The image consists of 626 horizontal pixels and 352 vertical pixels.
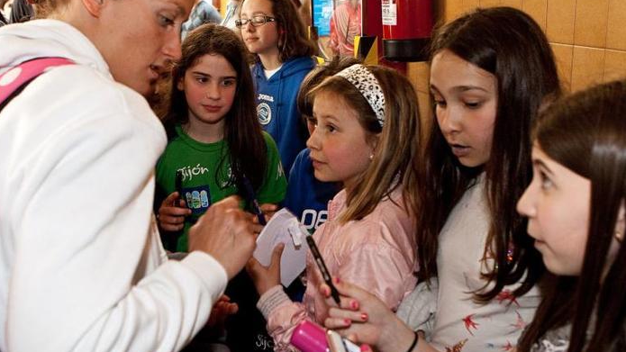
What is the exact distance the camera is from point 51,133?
94 cm

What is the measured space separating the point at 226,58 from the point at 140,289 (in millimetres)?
1928

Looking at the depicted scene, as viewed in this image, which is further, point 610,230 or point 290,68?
point 290,68

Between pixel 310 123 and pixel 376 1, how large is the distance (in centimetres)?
211

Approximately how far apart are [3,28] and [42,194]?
48 cm

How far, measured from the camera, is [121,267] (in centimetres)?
95

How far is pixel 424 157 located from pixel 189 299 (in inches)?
43.4

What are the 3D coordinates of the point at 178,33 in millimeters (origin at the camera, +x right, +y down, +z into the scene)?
(-290, -308, 1359)

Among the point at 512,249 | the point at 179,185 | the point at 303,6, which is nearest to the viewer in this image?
the point at 512,249

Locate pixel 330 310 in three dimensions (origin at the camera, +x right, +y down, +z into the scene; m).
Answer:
(0.04, 0.31, 1.48)

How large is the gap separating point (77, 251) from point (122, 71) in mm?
516

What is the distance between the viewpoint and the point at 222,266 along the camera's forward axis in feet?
3.97

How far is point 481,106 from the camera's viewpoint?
166 centimetres

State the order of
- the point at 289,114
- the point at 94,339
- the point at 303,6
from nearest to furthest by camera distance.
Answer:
the point at 94,339 → the point at 289,114 → the point at 303,6

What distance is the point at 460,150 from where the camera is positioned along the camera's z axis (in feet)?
5.68

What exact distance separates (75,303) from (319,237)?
1.31 meters

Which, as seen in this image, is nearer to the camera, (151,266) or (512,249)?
(151,266)

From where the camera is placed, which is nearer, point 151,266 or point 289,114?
point 151,266

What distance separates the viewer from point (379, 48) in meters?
4.38

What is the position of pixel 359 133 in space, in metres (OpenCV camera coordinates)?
(0.16, -0.15, 2.19)

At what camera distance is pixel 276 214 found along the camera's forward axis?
81.1 inches

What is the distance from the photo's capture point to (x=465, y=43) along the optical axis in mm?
1674

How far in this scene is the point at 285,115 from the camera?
12.0ft
